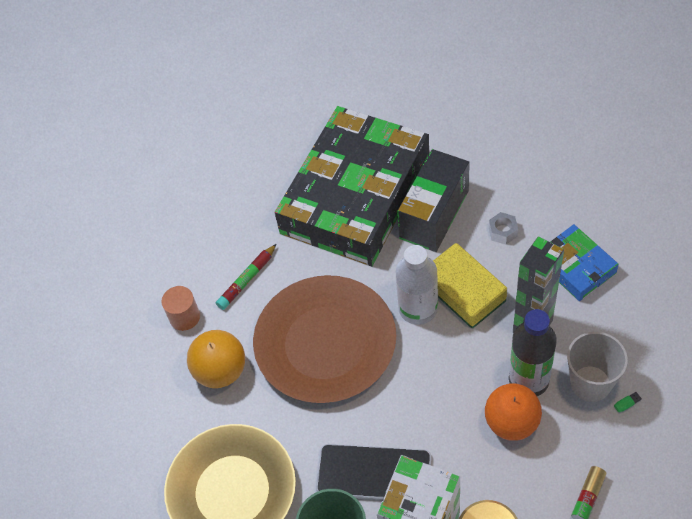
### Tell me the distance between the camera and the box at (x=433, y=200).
~1.55 meters.

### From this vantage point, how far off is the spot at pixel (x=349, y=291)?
~1.55 meters.

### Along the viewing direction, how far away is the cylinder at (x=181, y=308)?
~1.52 meters.

